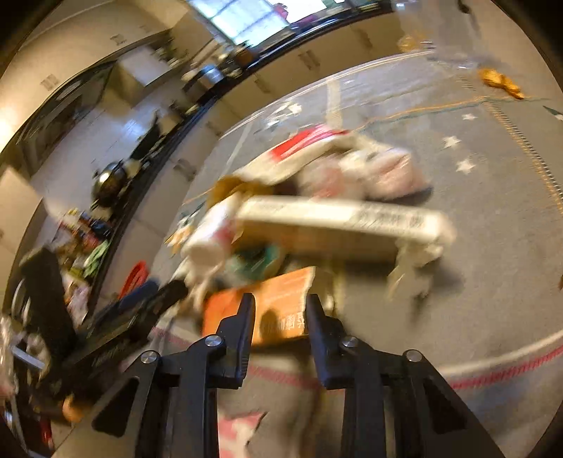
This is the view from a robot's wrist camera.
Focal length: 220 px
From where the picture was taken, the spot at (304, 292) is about 0.132 m away.
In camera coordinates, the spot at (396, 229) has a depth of 0.088 m.
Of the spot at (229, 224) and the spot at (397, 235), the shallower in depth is the spot at (397, 235).
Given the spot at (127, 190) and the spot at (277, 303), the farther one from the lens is the spot at (127, 190).
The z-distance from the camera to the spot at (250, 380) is 0.146 m.
